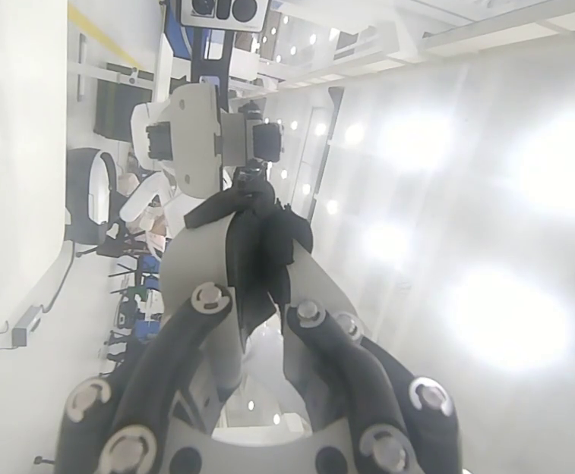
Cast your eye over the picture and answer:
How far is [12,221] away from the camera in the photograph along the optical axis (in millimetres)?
414

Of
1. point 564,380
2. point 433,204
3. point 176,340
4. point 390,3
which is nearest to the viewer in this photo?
point 176,340

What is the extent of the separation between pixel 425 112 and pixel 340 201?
2005 mm

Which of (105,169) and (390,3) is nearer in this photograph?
(105,169)

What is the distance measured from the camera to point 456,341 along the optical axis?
4.461m

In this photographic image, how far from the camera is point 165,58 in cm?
208.4

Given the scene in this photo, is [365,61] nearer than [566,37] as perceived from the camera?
No

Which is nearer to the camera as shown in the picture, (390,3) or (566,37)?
(566,37)

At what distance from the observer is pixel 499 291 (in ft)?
13.550

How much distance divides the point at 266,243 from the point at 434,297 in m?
5.072

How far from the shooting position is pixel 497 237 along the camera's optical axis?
4.191 meters

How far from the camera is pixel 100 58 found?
9.082ft

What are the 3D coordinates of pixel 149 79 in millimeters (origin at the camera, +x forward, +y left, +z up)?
(2134, 914, 1043)

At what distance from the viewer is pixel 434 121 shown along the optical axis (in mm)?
4984

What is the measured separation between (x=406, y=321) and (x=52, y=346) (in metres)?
4.319

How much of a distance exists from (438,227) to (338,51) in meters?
3.828

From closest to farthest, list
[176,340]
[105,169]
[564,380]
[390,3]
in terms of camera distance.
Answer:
[176,340], [105,169], [564,380], [390,3]

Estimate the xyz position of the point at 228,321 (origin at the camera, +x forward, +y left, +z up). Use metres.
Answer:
(0.089, 0.016, -0.022)

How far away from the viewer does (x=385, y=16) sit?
5.709 metres

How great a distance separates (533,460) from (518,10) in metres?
5.056

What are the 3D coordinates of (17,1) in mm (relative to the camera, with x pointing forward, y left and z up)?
(362, 312, 273)

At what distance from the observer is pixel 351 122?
245.66 inches

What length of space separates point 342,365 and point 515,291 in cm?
471.0
